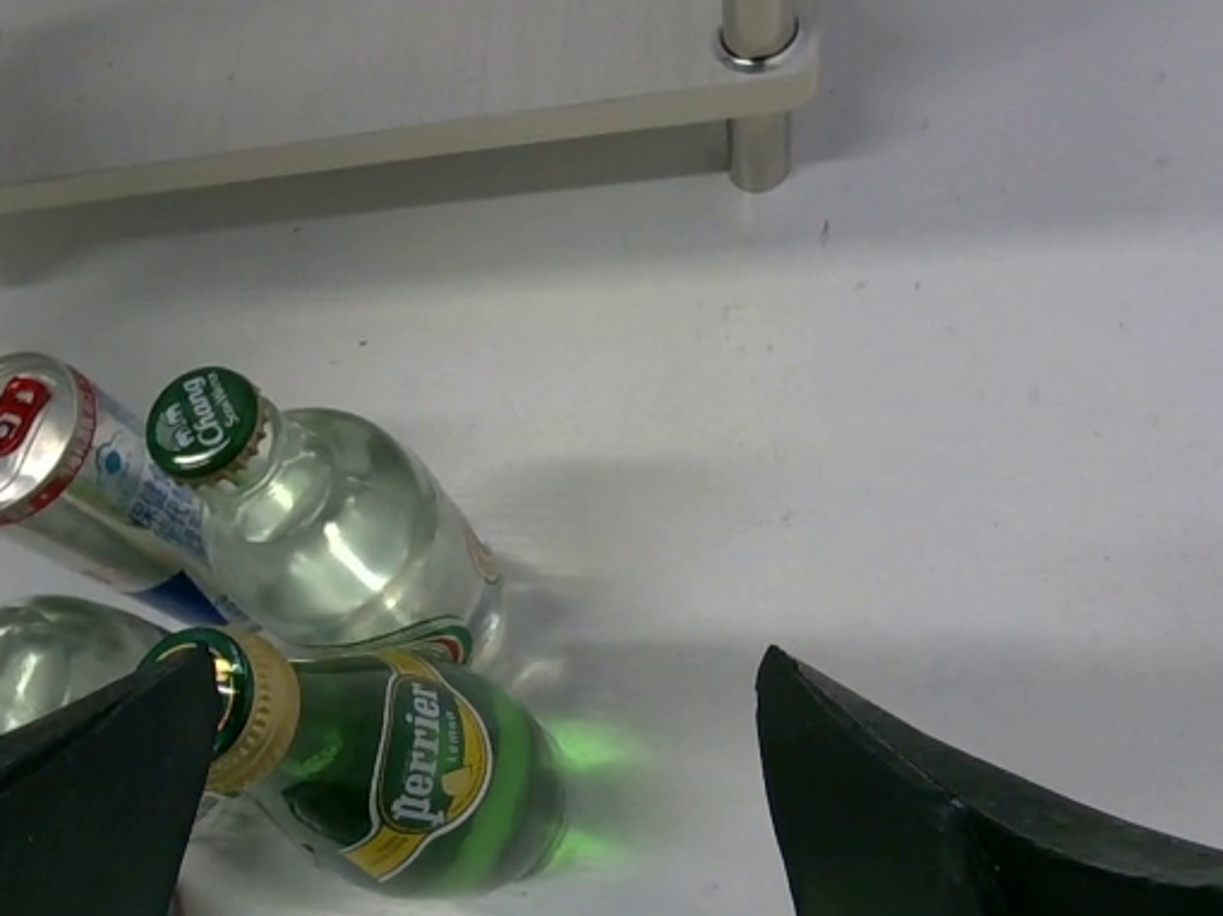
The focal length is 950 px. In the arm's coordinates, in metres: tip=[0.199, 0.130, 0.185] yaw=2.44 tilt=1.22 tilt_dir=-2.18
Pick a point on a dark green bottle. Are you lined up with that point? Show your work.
Dark green bottle: at (392, 758)
Where the gripper would land if lowered straight down: (645, 790)
Gap right in the image: about -0.035 m
Gap up in the image: about -0.006 m (measured in the arm's xy plane; from this camera angle, the point appears above the landing spot)
Image right, in the arm's axes = (cos(yaw), sin(yaw)) = (cos(2.44), sin(2.44)) = (-0.764, 0.645)
Image up, in the arm's axes = (-sin(yaw), cos(yaw)) = (-0.645, -0.764)
Move = gap right * image right + gap up * image up = -0.035 * (-0.764, 0.645) + (-0.006) * (-0.645, -0.764) = (0.031, -0.018) m
Goal = tip + move = (0.199, 0.130) + (0.031, -0.018) = (0.230, 0.112) m
Distance to move = sqrt(0.031^2 + (-0.018)^2) = 0.036 m
Lined up (within 0.02 m)? 0.036 >= 0.02, so no
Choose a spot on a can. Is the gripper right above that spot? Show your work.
Can: at (34, 456)
Where the gripper would land if lowered straight down: (645, 790)
Gap right in the image: about -0.147 m
Gap up in the image: about 0.080 m
Image right, in the arm's axes = (cos(yaw), sin(yaw)) = (cos(2.44), sin(2.44)) = (-0.764, 0.645)
Image up, in the arm's axes = (-sin(yaw), cos(yaw)) = (-0.645, -0.764)
Move = gap right * image right + gap up * image up = -0.147 * (-0.764, 0.645) + 0.080 * (-0.645, -0.764) = (0.061, -0.156) m
Goal = tip + move = (0.199, 0.130) + (0.061, -0.156) = (0.260, -0.026) m
Distance to move = sqrt(0.061^2 + (-0.156)^2) = 0.168 m
Lined up (within 0.02 m)? 0.168 >= 0.02, so no
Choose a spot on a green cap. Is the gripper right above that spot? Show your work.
Green cap: at (205, 416)
Where the gripper would land if lowered straight down: (645, 790)
Gap right in the image: about -0.068 m
Gap up in the image: about 0.064 m
Image right, in the arm's axes = (cos(yaw), sin(yaw)) = (cos(2.44), sin(2.44)) = (-0.764, 0.645)
Image up, in the arm's axes = (-sin(yaw), cos(yaw)) = (-0.645, -0.764)
Move = gap right * image right + gap up * image up = -0.068 * (-0.764, 0.645) + 0.064 * (-0.645, -0.764) = (0.011, -0.093) m
Goal = tip + move = (0.199, 0.130) + (0.011, -0.093) = (0.210, 0.037) m
Distance to move = sqrt(0.011^2 + (-0.093)^2) = 0.094 m
Lined up (within 0.02 m)? 0.094 >= 0.02, so no
